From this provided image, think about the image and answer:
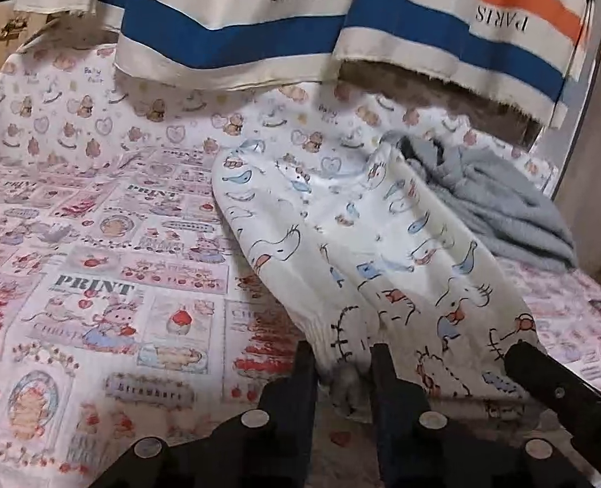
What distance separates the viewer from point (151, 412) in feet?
0.439

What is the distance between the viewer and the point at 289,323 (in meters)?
0.204

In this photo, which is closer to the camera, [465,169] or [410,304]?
[410,304]

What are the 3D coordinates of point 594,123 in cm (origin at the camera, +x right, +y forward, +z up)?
(63.7, 54.3, 28.1)

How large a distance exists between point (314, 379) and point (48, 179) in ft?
1.277

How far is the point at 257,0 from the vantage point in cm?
37.1

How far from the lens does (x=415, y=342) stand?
175 millimetres

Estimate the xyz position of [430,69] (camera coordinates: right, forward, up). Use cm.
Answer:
(18.9, 46.0, 26.8)

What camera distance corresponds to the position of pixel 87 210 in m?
0.271

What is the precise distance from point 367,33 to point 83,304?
436 mm

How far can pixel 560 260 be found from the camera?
40.4cm

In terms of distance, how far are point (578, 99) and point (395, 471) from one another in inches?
34.85

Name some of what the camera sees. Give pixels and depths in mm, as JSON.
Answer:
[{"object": "patterned bed sheet", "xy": [54, 292], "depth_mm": 173}]

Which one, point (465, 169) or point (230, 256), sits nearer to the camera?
point (230, 256)

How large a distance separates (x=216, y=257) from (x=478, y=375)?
0.618 ft

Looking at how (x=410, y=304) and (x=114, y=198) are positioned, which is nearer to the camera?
(x=410, y=304)

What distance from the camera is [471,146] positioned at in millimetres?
588

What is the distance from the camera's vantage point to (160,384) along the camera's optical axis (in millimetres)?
147
